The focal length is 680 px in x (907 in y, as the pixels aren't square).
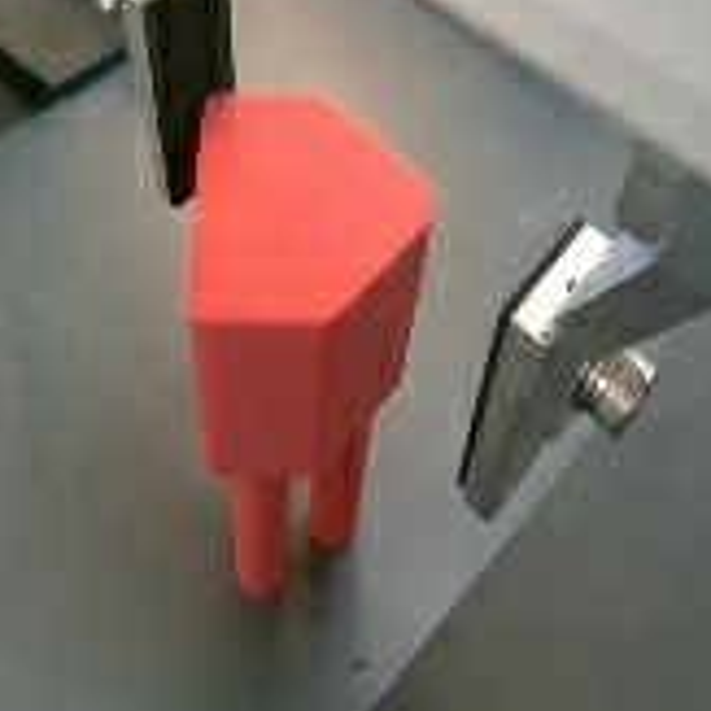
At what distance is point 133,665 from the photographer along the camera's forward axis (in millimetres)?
189

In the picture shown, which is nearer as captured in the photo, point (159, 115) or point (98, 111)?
point (159, 115)

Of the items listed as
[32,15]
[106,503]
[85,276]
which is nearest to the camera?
[106,503]

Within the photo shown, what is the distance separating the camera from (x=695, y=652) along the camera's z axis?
0.140 metres

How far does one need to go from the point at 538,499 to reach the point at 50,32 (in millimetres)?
277

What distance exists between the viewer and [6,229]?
10.61 inches

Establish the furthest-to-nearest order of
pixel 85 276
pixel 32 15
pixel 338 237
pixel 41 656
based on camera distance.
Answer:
pixel 32 15
pixel 85 276
pixel 41 656
pixel 338 237

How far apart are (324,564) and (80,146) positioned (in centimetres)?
18.5

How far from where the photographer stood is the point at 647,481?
0.197m

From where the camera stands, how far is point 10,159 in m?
0.290

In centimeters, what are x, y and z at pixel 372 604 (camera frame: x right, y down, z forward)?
(0.5, 5.7, 20.6)

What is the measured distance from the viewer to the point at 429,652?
0.189 metres

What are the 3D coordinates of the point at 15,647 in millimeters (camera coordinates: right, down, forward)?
(-100, 64, 187)

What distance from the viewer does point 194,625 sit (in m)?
0.197

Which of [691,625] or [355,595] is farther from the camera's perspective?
[355,595]

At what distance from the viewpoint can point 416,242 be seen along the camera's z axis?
143mm

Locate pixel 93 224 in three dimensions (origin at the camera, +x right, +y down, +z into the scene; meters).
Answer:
(-0.107, -0.040, 0.275)

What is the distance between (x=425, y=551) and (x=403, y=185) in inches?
4.01

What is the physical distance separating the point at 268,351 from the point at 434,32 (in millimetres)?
270

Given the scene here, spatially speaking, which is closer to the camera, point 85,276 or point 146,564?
point 146,564

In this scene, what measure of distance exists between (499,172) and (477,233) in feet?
0.111

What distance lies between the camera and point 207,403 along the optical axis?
0.141m

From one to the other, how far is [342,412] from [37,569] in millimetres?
115
